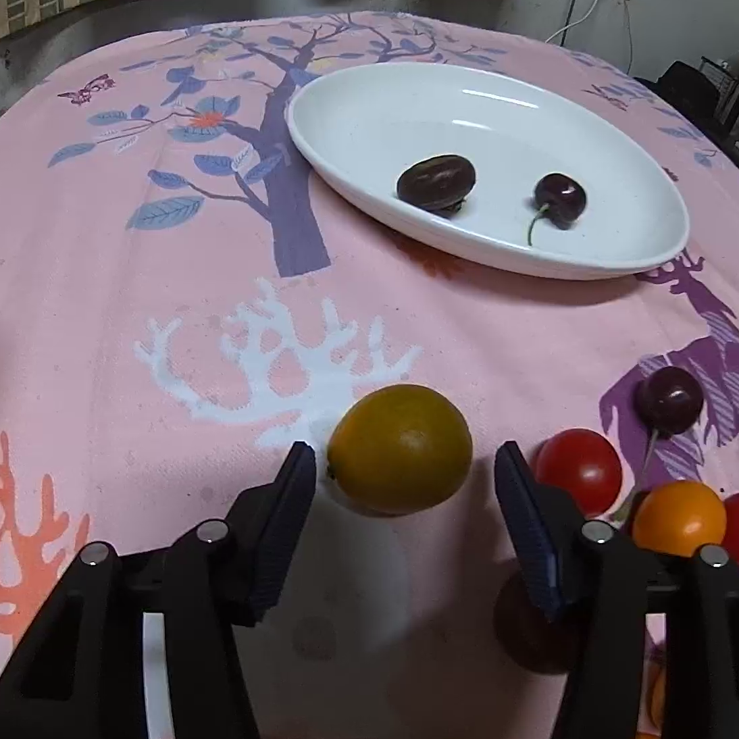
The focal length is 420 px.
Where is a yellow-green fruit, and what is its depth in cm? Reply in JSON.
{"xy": [400, 452], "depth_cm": 10.4}
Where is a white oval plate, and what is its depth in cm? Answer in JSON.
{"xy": [359, 122], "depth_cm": 24.5}
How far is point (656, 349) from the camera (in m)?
0.178
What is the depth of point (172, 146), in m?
0.217
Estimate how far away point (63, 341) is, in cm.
13.1
